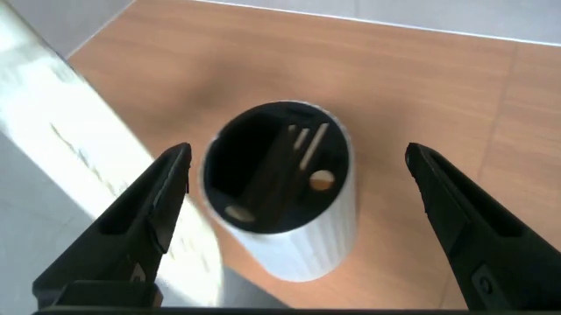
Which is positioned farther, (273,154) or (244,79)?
(244,79)

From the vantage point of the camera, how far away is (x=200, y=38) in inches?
32.79

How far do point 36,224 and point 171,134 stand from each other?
1.03 m

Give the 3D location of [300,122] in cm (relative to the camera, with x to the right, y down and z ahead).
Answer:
(2.3, -3.6, 29.7)

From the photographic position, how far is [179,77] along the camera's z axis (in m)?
0.75

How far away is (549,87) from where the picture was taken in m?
0.48

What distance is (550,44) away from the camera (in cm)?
50.2

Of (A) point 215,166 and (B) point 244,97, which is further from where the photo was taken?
(B) point 244,97

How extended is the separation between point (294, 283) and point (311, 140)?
233mm

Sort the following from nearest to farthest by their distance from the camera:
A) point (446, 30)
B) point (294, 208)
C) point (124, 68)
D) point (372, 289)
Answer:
1. point (294, 208)
2. point (372, 289)
3. point (446, 30)
4. point (124, 68)

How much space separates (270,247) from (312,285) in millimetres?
165

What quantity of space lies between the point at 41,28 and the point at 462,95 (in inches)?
41.98

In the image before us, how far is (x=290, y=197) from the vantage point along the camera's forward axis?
0.26 m

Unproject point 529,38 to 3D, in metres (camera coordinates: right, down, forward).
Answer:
(0.455, -0.216, 0.510)

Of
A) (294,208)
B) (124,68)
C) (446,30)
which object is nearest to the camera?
(294,208)

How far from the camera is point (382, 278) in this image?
38.3 cm

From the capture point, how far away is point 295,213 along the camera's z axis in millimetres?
250

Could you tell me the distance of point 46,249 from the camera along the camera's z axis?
119.9cm

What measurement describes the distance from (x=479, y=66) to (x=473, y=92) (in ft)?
0.22

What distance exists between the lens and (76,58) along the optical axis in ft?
3.07

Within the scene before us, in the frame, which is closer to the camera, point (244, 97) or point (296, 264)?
point (296, 264)

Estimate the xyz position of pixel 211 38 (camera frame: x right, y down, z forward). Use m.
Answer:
(-0.190, -0.343, 0.817)

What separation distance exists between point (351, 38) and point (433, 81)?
22.8cm
